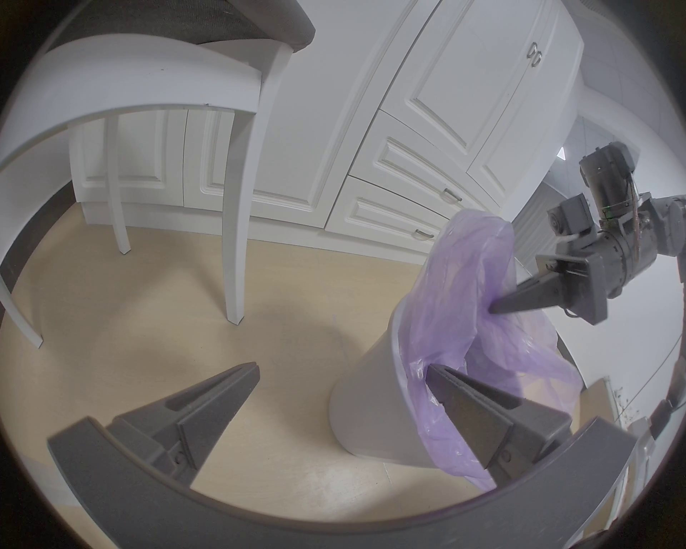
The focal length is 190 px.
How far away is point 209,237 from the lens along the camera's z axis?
45.4 centimetres

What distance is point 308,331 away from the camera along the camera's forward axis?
39.2 cm

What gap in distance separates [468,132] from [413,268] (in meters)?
0.583

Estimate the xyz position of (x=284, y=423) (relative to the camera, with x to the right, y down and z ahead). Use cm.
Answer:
(-9.6, 24.0, 24.3)

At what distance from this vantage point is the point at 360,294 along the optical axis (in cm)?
55.1

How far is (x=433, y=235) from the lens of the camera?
72.5 centimetres

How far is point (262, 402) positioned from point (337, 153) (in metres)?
0.545

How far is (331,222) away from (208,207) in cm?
34.6

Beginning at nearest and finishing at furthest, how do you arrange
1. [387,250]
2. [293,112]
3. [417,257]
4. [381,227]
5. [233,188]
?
[233,188], [293,112], [381,227], [387,250], [417,257]

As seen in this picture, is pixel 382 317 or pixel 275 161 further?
pixel 382 317

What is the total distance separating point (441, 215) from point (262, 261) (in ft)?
2.154

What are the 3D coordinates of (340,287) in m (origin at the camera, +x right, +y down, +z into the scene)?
(-0.008, 0.035, 0.535)

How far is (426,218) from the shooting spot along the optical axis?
0.645m

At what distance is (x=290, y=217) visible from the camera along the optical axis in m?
0.499

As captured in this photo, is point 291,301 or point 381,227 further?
point 381,227

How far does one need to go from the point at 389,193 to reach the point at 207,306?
56.2cm

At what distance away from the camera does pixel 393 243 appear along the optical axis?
0.697 meters

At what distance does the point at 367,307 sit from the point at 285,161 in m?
0.435

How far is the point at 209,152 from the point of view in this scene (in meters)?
0.309

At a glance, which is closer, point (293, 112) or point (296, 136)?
point (293, 112)

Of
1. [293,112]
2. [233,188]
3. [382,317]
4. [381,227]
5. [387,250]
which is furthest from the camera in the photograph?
[387,250]

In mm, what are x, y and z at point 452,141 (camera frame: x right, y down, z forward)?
(330, -406, 434)

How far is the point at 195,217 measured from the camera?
40.9cm
